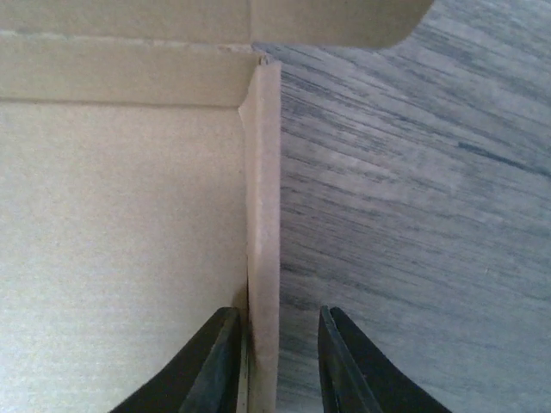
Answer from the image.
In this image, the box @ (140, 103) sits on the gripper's left.
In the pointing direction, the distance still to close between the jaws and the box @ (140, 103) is 2.7 centimetres.
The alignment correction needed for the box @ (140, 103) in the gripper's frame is 4.0 centimetres left and 5.8 centimetres up.
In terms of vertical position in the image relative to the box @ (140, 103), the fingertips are further down.
